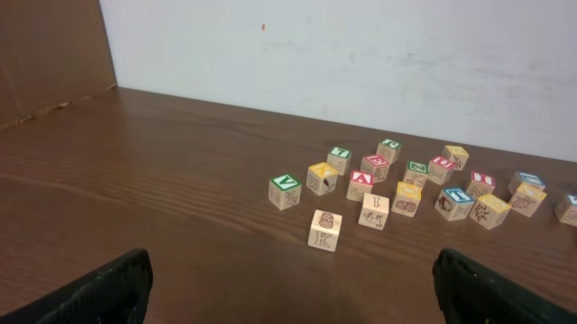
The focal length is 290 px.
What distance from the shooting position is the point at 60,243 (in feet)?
0.967

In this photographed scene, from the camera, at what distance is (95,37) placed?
1.986ft

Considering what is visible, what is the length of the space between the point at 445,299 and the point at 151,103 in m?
0.654

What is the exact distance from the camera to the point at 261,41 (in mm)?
572

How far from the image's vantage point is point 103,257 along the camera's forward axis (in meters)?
0.285

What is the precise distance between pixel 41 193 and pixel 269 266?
0.297m

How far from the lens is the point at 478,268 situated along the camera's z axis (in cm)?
7.6

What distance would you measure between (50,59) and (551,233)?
0.835m

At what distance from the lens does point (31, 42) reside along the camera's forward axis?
1.610 feet

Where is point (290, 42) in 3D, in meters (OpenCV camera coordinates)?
(0.000, -0.230, 0.562)

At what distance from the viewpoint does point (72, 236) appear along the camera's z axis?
304 mm

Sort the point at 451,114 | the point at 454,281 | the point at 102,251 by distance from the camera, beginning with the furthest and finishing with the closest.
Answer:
the point at 451,114 > the point at 102,251 > the point at 454,281

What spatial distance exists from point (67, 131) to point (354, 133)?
51.1 centimetres

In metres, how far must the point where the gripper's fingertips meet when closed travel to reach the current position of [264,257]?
0.220

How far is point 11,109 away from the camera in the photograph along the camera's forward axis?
47.9 cm

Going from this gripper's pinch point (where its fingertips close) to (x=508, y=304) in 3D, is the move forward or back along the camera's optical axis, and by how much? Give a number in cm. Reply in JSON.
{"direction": "back", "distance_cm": 3.1}

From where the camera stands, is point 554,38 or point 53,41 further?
point 53,41

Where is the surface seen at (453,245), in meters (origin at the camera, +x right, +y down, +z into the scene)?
(0.190, 0.098, 0.341)

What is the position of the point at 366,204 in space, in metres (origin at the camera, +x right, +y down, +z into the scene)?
(0.089, 0.050, 0.345)

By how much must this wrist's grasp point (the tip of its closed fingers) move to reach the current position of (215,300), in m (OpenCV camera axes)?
(-0.066, 0.089, 0.164)

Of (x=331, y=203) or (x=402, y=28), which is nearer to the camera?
(x=331, y=203)

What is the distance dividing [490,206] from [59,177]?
0.556 meters

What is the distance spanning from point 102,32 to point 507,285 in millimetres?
777

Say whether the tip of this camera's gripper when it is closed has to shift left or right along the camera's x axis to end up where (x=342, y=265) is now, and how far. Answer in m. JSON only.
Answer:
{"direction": "right", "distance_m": 0.054}

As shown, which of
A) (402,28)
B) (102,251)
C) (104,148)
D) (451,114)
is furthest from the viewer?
(451,114)

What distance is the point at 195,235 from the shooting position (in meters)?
0.320

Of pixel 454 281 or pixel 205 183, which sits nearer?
pixel 454 281
